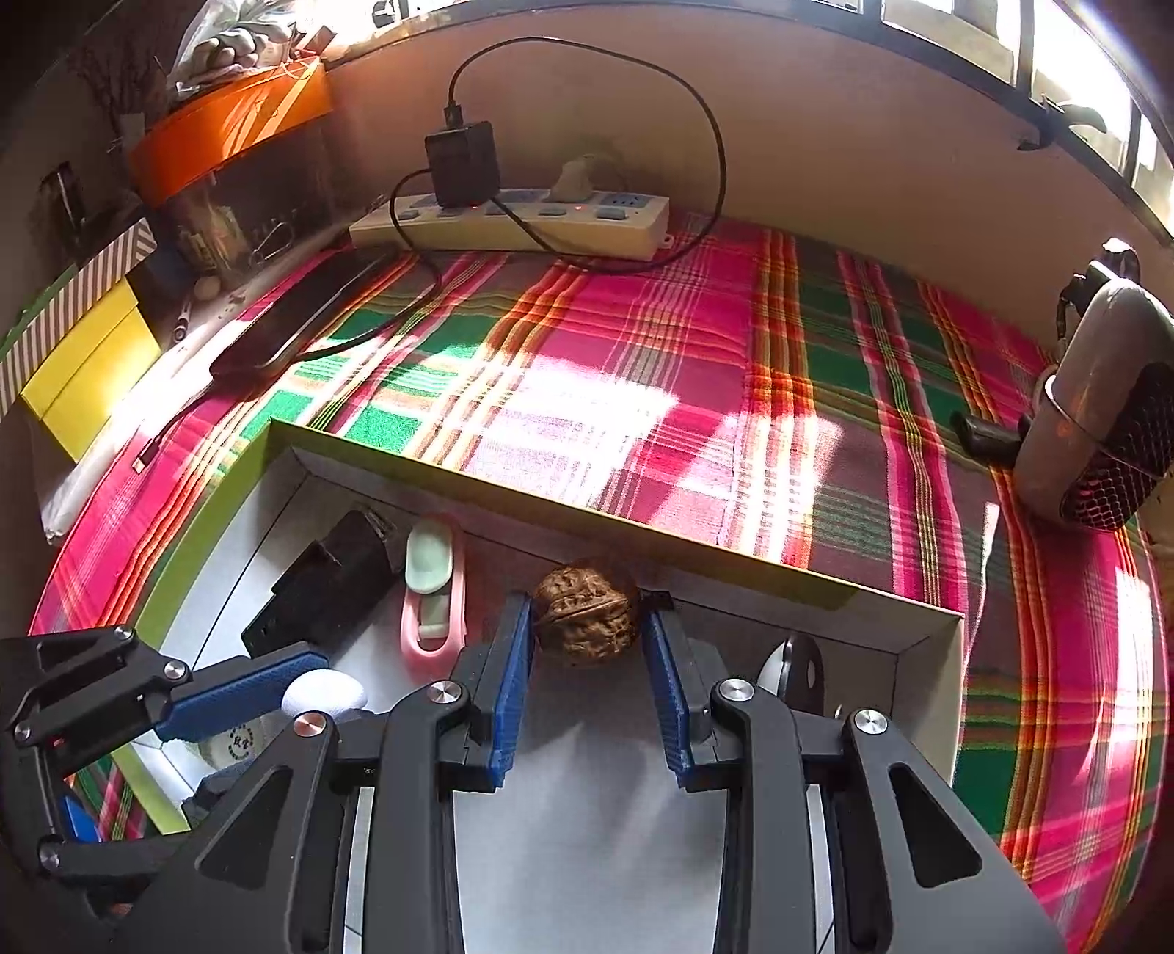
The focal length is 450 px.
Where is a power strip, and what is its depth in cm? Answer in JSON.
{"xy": [563, 229], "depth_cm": 25.9}
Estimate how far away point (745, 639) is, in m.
0.123
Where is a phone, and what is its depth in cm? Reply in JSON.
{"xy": [316, 316], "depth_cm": 23.1}
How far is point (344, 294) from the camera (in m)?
0.252
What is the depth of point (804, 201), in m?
0.283
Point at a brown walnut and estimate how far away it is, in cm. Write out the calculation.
Position in the image: (585, 617)
Edges: (533, 611), (640, 611)
Apparent size = 640 − 533 = 107 px
Real size ≈ 2.8 cm
Depth = focal length × real size ÷ apparent size = 450 × 2.8 ÷ 107 = 11.8 cm
